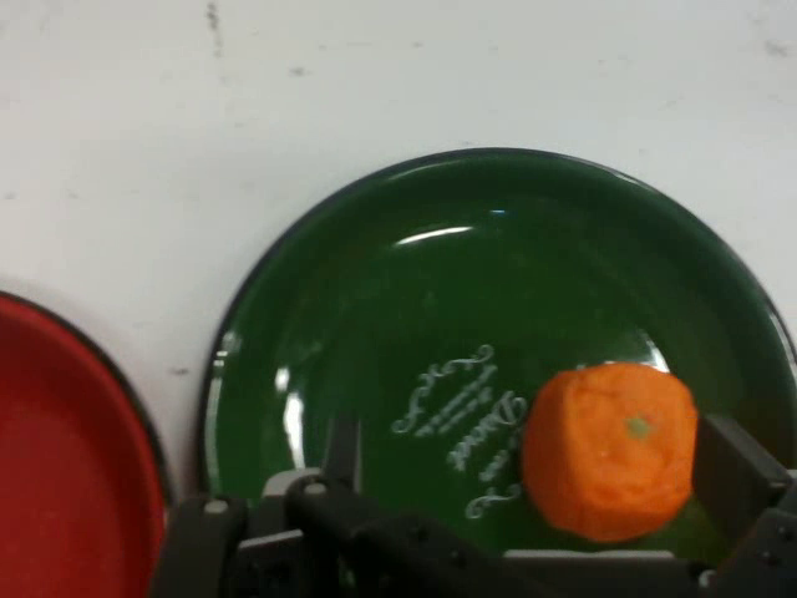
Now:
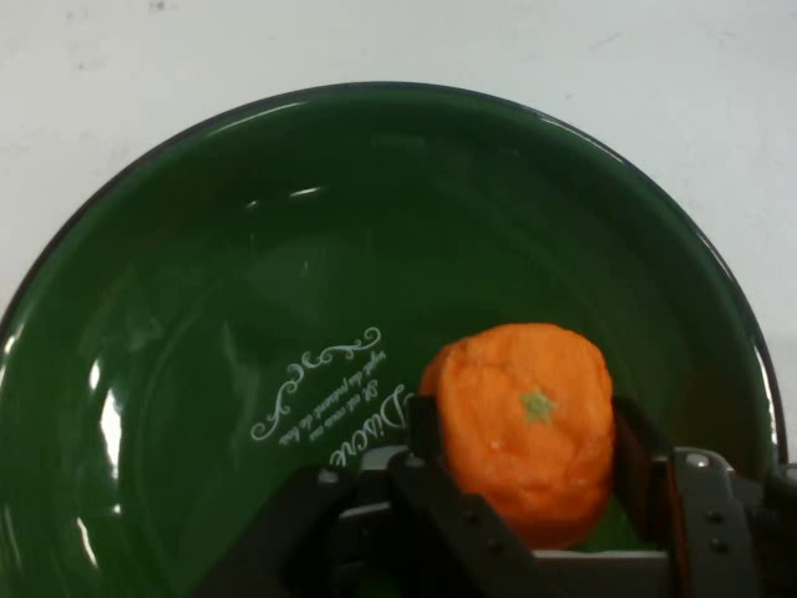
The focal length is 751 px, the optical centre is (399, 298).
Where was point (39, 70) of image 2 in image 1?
[204, 126]
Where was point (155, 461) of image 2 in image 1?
[323, 447]
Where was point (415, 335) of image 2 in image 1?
[519, 352]
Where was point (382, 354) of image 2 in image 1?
[494, 366]
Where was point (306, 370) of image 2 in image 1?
[434, 378]
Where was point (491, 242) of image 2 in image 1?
[579, 277]
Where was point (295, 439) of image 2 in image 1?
[428, 432]
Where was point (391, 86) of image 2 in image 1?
[502, 153]
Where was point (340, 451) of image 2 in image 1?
[463, 442]
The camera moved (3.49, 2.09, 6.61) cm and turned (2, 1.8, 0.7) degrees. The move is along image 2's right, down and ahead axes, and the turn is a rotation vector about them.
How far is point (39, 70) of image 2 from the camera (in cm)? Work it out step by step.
In image 1: (204, 126)
Lens distortion: small
With the camera's turn undone = (204, 126) rotated by (-2, -1.8, -0.7) degrees = (178, 155)
Disparity in x = 178 − 39 = 139 px
Pixels from centre = 178 − 399 = -221 px
Depth = (focal length × move right − pixels from centre × move ahead) ÷ disparity = (751 × 3.49 − (-221) × 6.61) ÷ 139 = (2620.99 − (-1460.81)) ÷ 139 = 4081.8 ÷ 139 = 29.4 cm
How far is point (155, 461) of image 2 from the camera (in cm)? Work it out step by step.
In image 1: (323, 447)
Lens distortion: small
With the camera's turn undone = (323, 447) rotated by (-2, -1.8, -0.7) degrees = (300, 476)
Disparity in x = 300 − 155 = 145 px
Pixels from centre = 300 − 399 = -99 px
Depth = (focal length × move right − pixels from centre × move ahead) ÷ disparity = (751 × 3.49 − (-99) × 6.61) ÷ 145 = (2620.99 − (-654.39)) ÷ 145 = 3275.38 ÷ 145 = 22.6 cm
